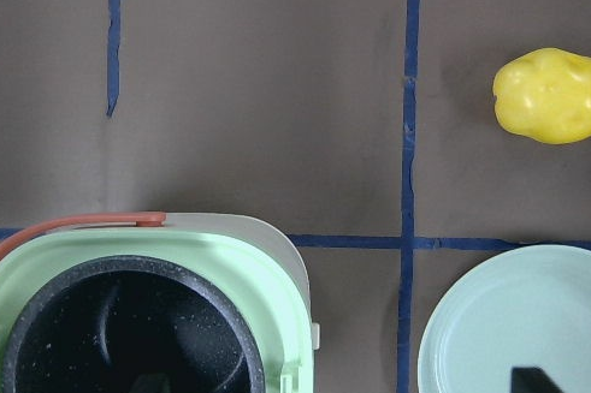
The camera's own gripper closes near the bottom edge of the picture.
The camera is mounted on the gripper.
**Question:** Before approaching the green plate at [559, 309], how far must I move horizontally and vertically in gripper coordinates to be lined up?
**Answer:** Right: 19.9 centimetres / down: 7.3 centimetres.

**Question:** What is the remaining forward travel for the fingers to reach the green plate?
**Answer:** 28.2 centimetres.

